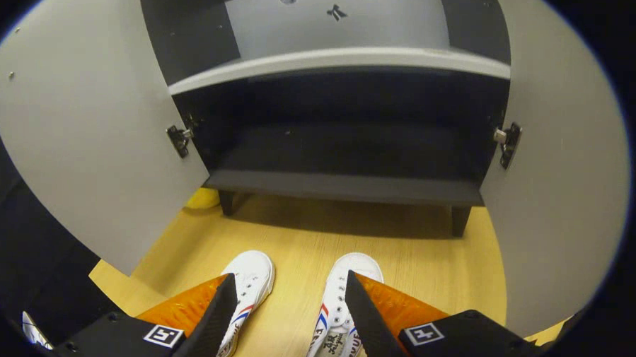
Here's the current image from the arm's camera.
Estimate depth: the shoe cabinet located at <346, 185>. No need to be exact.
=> Somewhere near 31 cm.
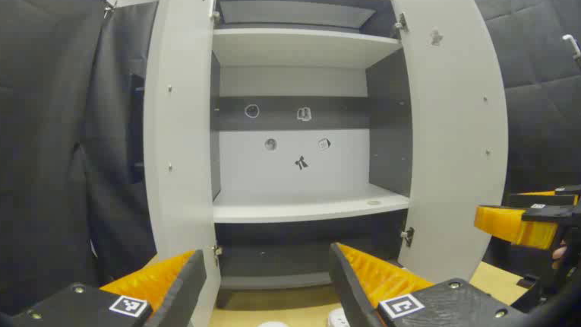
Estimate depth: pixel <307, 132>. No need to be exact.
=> Somewhere near 77 cm.
